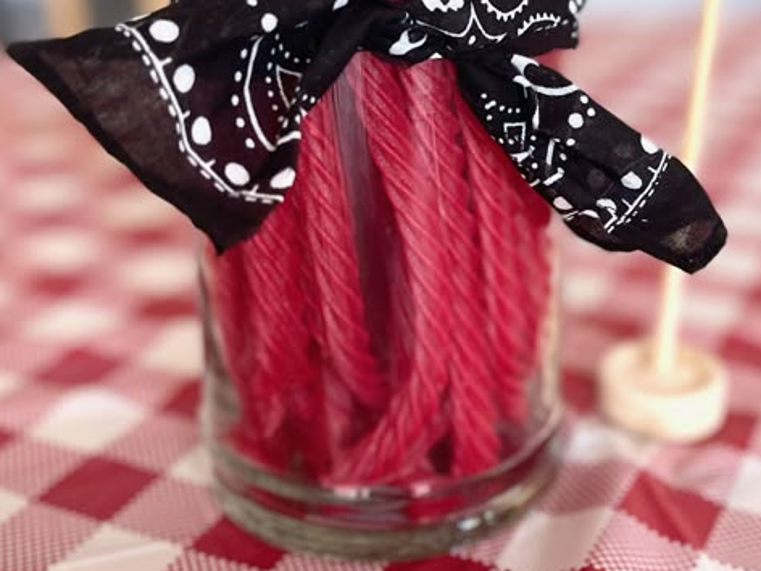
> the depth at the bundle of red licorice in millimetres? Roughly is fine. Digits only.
344
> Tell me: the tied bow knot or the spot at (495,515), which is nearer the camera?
tied bow knot
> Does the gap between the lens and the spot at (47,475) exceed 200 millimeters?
yes
